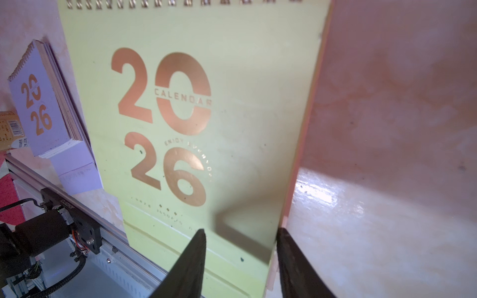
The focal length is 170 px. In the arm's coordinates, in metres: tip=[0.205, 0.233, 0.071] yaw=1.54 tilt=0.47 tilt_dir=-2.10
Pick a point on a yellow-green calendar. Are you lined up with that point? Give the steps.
Yellow-green calendar: pixel (196, 76)
Going straight down, the gripper lands at: (240, 240)
Offset right in the picture ≈ -0.019 m
Offset up in the picture ≈ 0.081 m
Picture right, in the arm's axes = (cos(yaw), sin(yaw)) = (cos(1.54), sin(1.54)) = (0.031, 1.000)
Picture up, in the arm's axes = (-sin(yaw), cos(yaw)) = (-1.000, 0.031)
Move = offset right × picture right + offset up × picture up = -0.019 × (0.031, 1.000) + 0.081 × (-1.000, 0.031) = (-0.082, -0.016) m
Target = tip + move = (0.205, 0.233) + (-0.082, -0.016) = (0.123, 0.217) m
Distance to move = √((-0.082)² + (-0.016)²) = 0.084 m
Lined up (within 0.02 m)? 0.084 ≥ 0.02, so no
